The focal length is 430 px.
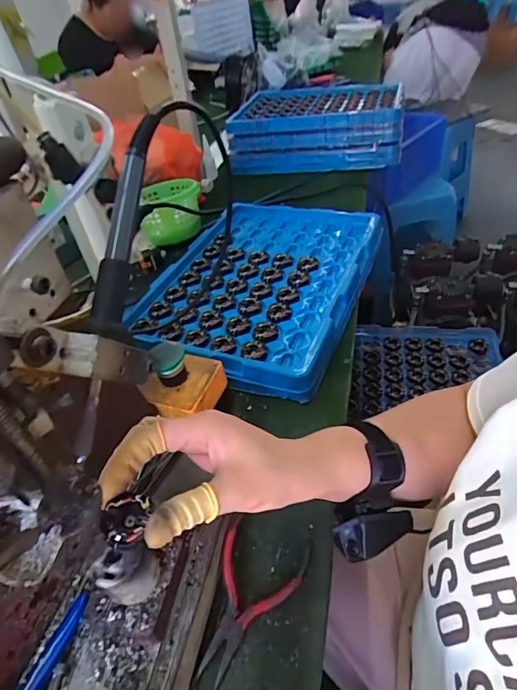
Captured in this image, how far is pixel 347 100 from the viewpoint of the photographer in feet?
3.188

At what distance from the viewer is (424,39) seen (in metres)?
1.676

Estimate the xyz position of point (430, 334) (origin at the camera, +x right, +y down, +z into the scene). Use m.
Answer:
(0.327, -0.020, 0.817)

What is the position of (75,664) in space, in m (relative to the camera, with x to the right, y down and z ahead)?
(-0.119, 0.208, 0.280)

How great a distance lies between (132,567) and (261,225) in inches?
23.15

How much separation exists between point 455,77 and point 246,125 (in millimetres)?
1425

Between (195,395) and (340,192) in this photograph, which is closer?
(195,395)

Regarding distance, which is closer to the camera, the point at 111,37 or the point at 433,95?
the point at 433,95

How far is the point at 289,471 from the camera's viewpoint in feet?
0.897

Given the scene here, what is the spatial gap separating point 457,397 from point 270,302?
26.3cm

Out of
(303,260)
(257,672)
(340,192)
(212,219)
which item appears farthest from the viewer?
(340,192)

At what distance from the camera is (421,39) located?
167.6 centimetres

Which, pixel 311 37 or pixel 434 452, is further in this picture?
pixel 311 37

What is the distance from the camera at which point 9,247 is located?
18.6 cm

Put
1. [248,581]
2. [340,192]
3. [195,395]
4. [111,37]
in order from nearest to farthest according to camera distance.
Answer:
1. [248,581]
2. [195,395]
3. [340,192]
4. [111,37]

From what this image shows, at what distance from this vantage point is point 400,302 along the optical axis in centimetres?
106.8

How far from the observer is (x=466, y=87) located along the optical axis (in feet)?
6.370

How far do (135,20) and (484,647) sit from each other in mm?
2874

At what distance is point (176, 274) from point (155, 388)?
25.9cm

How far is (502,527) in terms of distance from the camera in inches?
9.96

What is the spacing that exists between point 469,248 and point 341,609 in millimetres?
855

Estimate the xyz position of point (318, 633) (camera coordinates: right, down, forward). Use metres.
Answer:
(0.045, 0.215, 0.320)

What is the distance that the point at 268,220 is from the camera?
0.734 m
